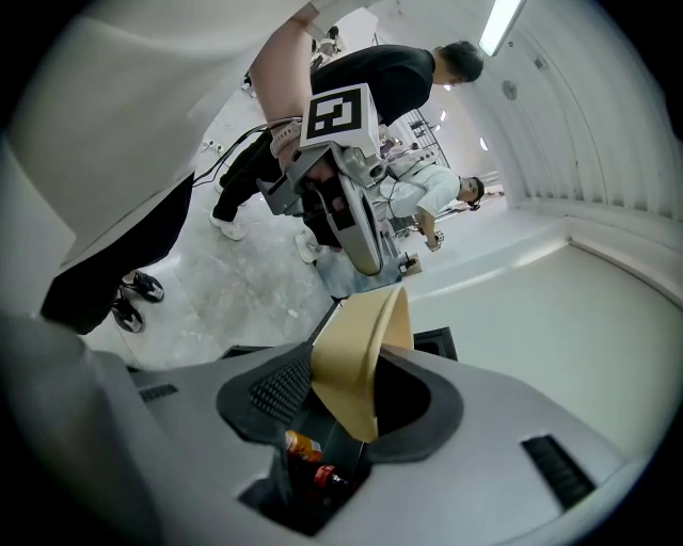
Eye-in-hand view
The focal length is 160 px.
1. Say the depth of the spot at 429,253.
172.2 centimetres
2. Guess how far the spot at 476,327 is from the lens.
80.9 centimetres
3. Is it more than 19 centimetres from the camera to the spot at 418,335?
yes
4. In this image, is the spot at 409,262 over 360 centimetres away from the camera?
no
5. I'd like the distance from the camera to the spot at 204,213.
84.1 centimetres
